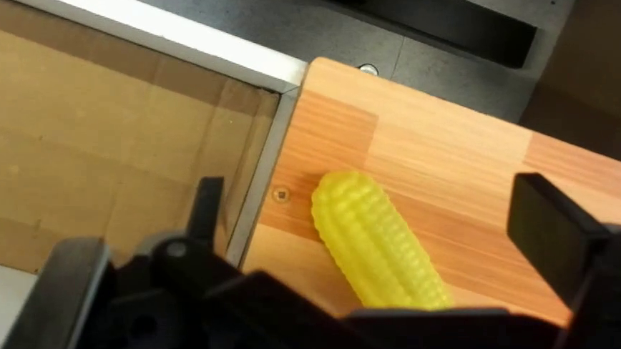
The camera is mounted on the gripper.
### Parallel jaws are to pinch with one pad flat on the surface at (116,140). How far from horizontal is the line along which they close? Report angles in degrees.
82°

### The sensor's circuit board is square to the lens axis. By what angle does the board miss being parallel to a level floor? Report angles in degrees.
13°

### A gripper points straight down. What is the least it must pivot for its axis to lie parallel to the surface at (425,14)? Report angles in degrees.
89°

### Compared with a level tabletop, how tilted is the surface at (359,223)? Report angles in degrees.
11°

